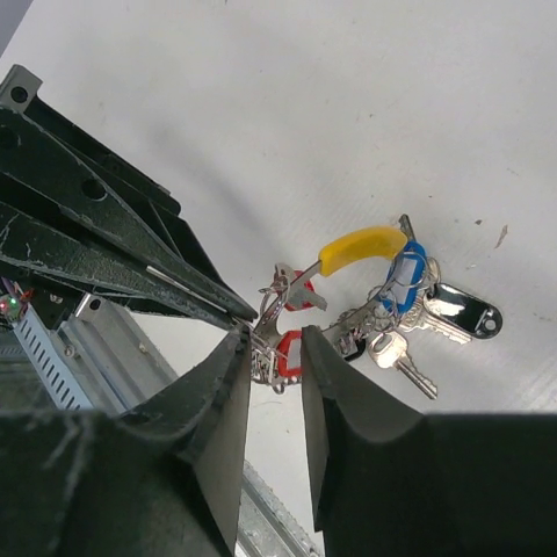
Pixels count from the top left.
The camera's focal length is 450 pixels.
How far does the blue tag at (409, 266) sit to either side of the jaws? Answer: Right: 7.8 cm
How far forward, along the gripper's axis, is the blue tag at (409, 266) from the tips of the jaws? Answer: About 9.7 cm
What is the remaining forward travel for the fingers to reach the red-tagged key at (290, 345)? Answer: About 2.5 cm
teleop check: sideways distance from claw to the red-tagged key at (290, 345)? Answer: Right: 0.6 cm
